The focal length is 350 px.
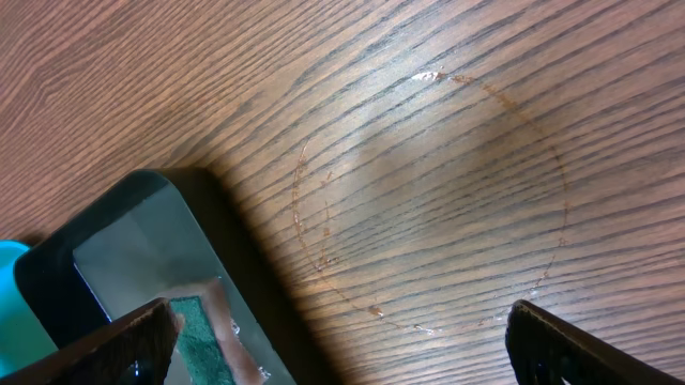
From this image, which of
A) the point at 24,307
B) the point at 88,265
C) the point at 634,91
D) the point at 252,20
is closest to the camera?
the point at 634,91

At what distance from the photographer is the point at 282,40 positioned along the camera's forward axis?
19.6 centimetres

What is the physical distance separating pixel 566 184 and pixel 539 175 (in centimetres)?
1.3

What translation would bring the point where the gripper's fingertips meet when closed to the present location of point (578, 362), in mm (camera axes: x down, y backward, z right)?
(-1, 27, 47)

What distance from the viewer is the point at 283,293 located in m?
0.24

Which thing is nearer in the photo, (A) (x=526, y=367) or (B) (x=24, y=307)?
(A) (x=526, y=367)

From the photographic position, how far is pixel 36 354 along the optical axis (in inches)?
13.55

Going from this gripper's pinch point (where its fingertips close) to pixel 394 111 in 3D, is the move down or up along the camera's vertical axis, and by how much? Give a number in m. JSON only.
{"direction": "up", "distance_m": 0.078}

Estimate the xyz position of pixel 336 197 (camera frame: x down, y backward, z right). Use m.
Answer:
(0.004, -0.212, -0.002)

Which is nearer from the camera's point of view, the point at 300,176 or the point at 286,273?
the point at 300,176

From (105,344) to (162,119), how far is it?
0.20 metres

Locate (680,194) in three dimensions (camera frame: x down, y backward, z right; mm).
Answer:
(1, -160, 158)

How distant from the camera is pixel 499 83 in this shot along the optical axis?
17.0 cm

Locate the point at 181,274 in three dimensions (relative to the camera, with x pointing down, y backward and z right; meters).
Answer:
(0.063, -0.260, -0.119)

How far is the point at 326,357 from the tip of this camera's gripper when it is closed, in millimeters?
172

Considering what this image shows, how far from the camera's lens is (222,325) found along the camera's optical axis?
248mm

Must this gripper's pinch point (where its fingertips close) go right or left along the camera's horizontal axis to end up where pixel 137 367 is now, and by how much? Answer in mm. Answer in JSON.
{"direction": "left", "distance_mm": 47}

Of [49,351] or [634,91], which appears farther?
[49,351]

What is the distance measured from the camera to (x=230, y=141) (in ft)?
0.73

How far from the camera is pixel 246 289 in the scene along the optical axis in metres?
0.22

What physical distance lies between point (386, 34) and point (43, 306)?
0.32 m

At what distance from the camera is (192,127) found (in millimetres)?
228

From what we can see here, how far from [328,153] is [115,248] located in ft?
0.65

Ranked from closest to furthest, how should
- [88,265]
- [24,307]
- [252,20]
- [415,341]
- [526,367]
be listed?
[526,367] → [252,20] → [415,341] → [88,265] → [24,307]

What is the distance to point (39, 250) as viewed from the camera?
25.4 centimetres
